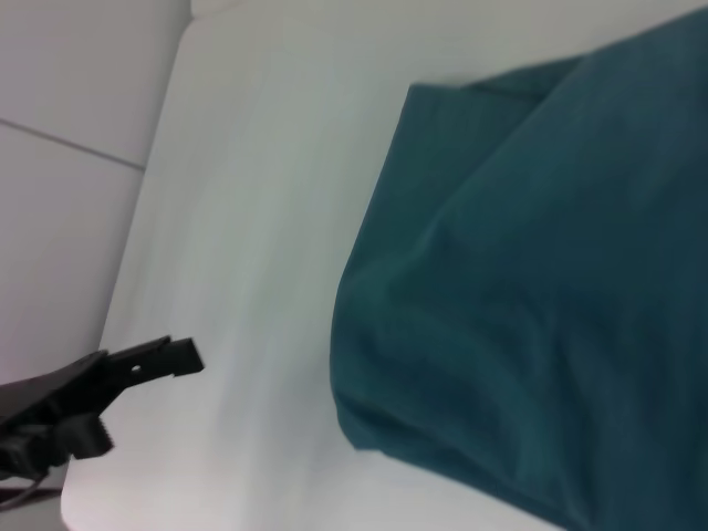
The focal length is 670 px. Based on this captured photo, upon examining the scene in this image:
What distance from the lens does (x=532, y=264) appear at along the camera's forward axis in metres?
0.302

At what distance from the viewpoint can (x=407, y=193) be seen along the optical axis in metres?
0.420

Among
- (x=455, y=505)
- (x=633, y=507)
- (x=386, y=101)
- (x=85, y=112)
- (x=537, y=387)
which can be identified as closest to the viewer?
(x=633, y=507)

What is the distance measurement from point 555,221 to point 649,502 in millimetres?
121

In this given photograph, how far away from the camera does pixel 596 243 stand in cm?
28.6

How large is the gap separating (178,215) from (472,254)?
42.7 cm

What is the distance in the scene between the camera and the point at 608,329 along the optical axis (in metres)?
0.272

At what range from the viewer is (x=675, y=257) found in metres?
0.264

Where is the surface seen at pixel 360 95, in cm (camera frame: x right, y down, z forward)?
(0.0, -12.7, 49.3)

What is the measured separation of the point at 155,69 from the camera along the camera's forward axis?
2.549ft

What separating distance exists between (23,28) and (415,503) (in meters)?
0.606

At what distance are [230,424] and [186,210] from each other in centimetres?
23.9

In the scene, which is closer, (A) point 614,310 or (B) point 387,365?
(A) point 614,310

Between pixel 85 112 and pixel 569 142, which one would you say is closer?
pixel 569 142

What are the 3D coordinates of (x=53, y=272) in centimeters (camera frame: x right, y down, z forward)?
(-33.6, 0.4, 74.2)

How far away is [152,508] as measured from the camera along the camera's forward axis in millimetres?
588

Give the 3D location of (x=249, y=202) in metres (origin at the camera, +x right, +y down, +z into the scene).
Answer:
(-0.095, -0.057, 0.578)

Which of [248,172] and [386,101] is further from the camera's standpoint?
[248,172]

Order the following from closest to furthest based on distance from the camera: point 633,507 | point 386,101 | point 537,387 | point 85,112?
point 633,507 < point 537,387 < point 386,101 < point 85,112

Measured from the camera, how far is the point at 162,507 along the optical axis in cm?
57.5

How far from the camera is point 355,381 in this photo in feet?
1.206

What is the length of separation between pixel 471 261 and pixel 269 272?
243 mm

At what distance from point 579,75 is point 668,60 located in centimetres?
3.9
